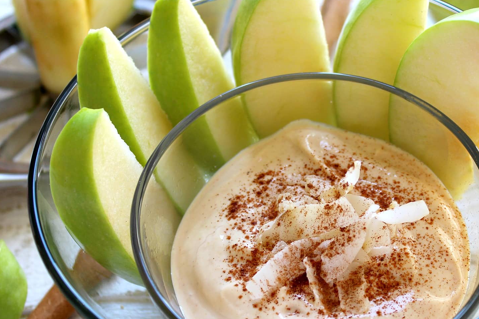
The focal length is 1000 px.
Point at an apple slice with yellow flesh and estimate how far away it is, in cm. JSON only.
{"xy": [456, 87], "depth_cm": 34.6}
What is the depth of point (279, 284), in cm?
32.3
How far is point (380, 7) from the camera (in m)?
0.351
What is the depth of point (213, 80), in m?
0.374
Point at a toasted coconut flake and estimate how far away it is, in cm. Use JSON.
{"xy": [309, 221], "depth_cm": 33.3}
